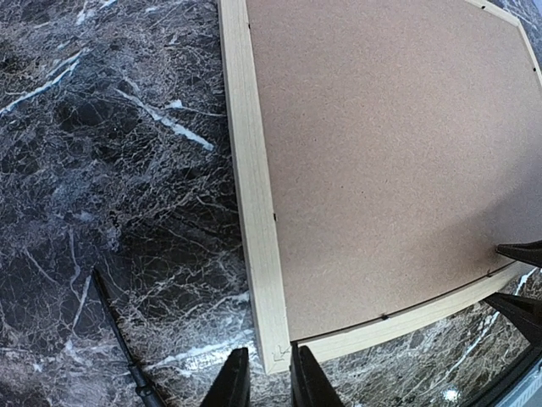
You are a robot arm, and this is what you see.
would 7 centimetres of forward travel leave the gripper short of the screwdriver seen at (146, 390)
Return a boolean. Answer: False
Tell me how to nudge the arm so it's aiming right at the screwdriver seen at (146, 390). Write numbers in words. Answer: Eight centimetres to the left, nine centimetres down
